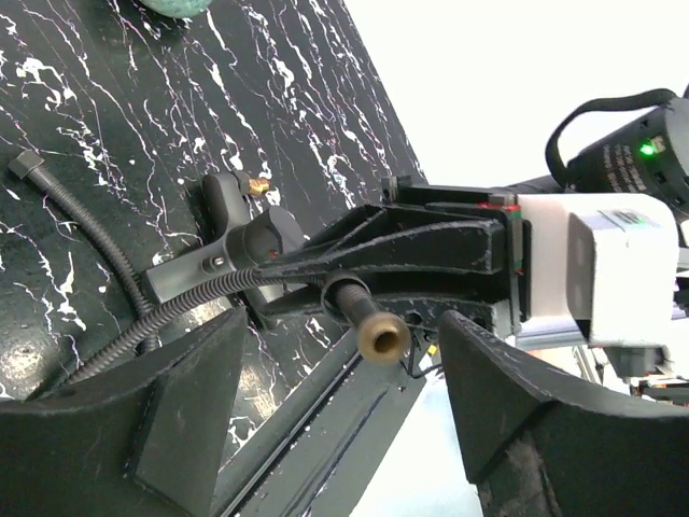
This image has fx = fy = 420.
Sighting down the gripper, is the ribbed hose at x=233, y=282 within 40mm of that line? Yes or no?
No
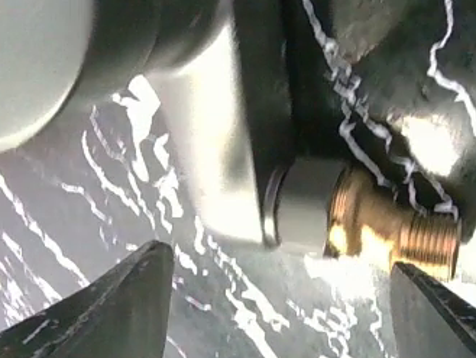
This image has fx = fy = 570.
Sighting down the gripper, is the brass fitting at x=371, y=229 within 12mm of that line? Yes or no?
No
